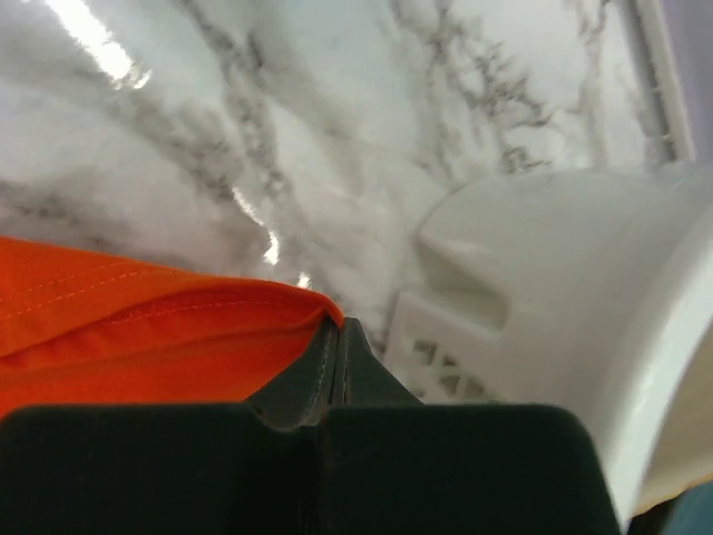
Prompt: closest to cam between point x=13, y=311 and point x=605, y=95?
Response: point x=13, y=311

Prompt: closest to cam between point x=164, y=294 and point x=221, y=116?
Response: point x=164, y=294

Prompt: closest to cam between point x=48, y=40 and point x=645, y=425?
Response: point x=645, y=425

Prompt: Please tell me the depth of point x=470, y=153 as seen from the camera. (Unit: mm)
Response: 244 millimeters

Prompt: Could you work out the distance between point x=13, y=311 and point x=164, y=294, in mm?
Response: 54 millimeters

